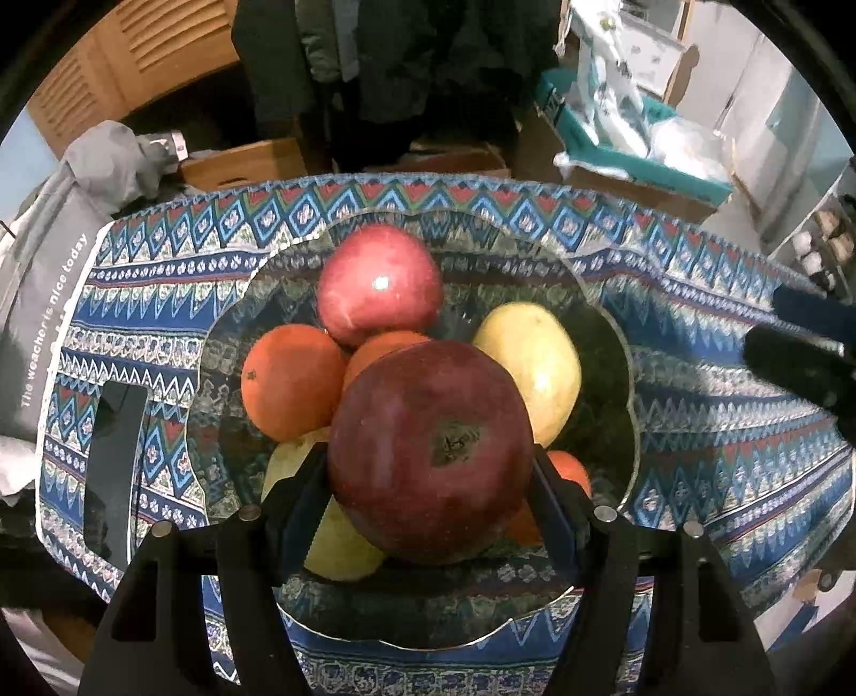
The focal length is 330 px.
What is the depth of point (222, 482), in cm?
15.6
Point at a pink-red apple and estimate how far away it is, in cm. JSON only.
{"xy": [377, 284], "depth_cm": 15.2}
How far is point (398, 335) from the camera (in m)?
0.156
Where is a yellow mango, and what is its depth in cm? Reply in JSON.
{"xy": [535, 370], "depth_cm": 14.1}
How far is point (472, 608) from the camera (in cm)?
13.0
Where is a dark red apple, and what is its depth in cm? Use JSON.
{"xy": [431, 455], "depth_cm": 7.7}
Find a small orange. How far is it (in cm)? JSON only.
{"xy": [573, 469], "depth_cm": 13.2}
